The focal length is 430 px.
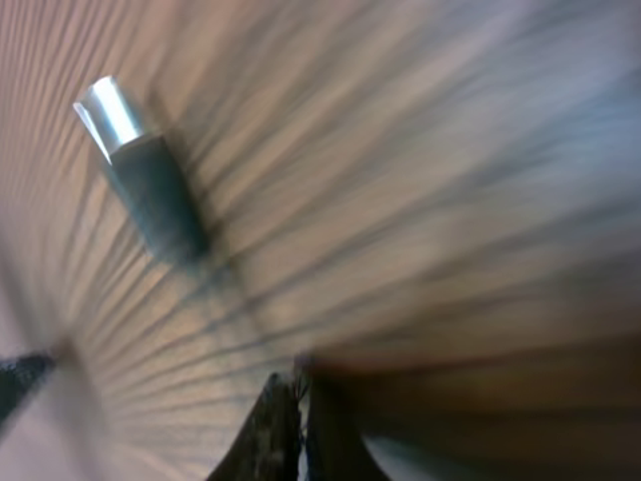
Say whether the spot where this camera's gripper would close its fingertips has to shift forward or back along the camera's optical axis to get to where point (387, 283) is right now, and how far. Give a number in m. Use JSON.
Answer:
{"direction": "back", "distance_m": 0.026}

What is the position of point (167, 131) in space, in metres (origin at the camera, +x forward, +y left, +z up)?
(0.094, 0.034, 0.024)

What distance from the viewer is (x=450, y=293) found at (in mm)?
62

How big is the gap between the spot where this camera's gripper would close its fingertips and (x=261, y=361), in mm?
15

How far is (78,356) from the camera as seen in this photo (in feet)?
0.712

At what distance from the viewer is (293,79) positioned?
0.066m

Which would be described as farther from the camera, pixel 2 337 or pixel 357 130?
pixel 2 337

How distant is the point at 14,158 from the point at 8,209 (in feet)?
0.160

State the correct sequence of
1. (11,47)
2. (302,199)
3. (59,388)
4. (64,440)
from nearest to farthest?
(302,199) → (11,47) → (59,388) → (64,440)

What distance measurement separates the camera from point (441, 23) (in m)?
0.050

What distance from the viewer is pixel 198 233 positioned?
0.100 metres

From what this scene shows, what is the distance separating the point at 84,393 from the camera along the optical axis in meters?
0.237

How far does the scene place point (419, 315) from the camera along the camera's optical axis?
67 millimetres

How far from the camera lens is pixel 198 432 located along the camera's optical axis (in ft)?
0.480

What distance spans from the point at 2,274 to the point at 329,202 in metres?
0.292

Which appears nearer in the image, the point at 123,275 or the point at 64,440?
the point at 123,275

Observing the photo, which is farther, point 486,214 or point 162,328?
point 162,328

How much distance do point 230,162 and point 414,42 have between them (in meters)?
0.043

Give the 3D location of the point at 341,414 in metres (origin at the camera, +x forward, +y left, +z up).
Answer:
(0.073, -0.003, -0.029)

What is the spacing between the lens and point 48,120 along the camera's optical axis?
0.445ft

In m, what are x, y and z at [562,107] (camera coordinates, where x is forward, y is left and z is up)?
(0.045, -0.025, 0.014)

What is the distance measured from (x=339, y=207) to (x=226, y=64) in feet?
0.105

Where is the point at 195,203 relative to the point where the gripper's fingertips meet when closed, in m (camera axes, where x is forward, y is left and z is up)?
(0.002, 0.026, 0.043)

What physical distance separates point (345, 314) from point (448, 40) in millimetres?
47

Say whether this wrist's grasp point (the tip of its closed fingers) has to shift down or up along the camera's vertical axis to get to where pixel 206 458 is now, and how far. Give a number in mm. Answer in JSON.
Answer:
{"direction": "down", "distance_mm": 42}

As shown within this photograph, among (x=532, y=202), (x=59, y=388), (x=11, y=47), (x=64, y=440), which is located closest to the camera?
(x=532, y=202)

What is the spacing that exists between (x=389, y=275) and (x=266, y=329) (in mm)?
39
